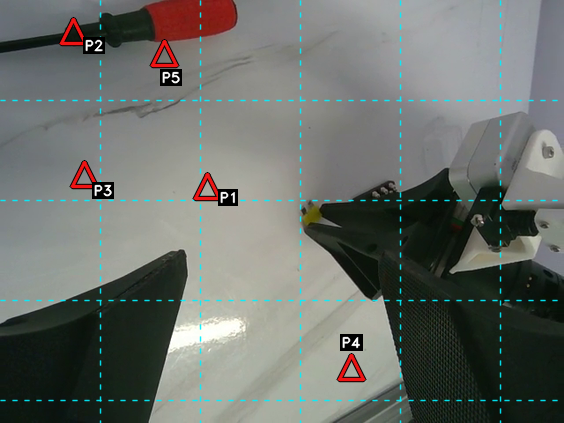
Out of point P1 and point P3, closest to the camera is point P3.
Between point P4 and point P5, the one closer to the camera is point P5.
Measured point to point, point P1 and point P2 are 11 centimetres apart.
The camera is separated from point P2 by 17 centimetres.
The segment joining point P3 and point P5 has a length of 9 centimetres.
